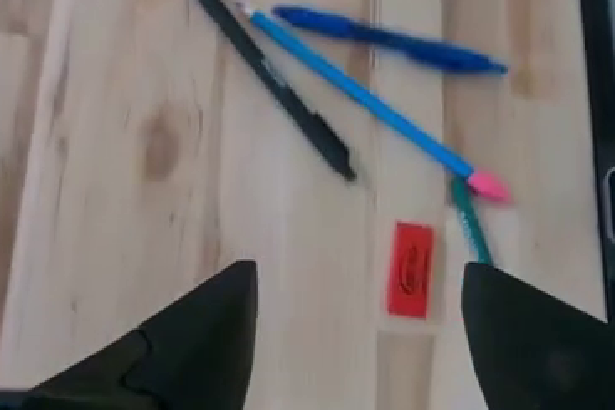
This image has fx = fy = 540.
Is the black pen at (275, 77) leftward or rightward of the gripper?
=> Easy: left.
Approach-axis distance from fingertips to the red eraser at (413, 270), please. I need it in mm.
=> About 162 millimeters along the axis.
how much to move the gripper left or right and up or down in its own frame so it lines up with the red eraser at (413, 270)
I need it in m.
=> It's 0.038 meters to the right and 0.081 meters down.
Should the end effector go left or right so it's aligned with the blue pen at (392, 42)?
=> Right!
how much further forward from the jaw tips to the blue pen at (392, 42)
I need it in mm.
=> Around 228 millimeters to go.
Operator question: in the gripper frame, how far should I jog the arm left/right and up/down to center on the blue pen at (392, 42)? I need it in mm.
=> The alignment correction needed for the blue pen at (392, 42) in the tool frame is 31 millimeters to the right and 32 millimeters up.
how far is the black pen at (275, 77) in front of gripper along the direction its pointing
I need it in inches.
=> About 8.0 inches.
